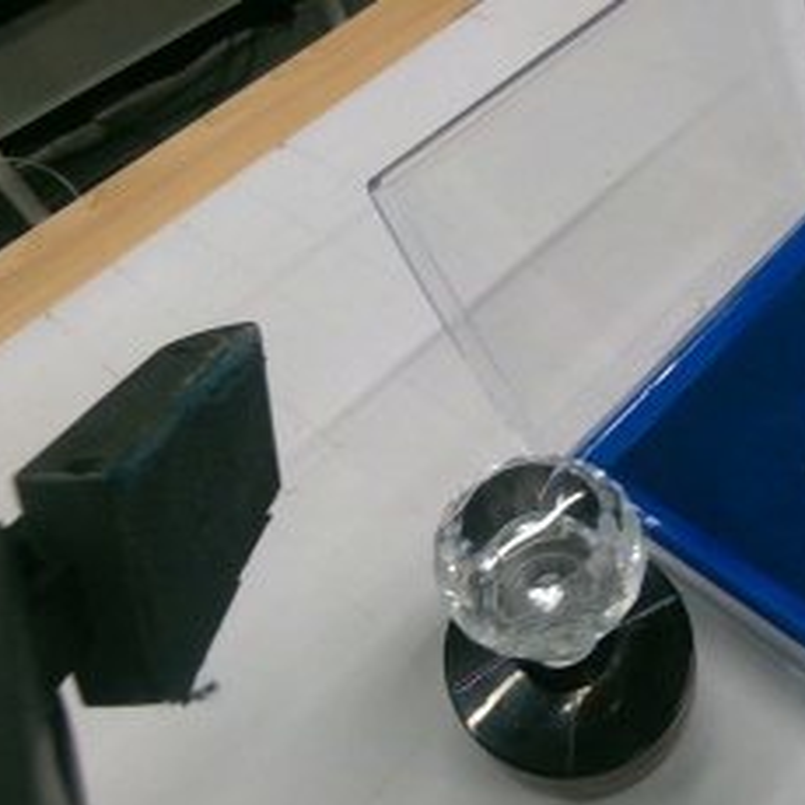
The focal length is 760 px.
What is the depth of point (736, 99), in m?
0.21
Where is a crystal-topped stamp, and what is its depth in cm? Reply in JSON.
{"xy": [544, 586], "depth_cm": 12.2}
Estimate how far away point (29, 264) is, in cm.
35.2
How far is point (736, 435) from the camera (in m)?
0.19
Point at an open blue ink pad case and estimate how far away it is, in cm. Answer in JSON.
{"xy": [764, 414], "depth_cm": 19.2}
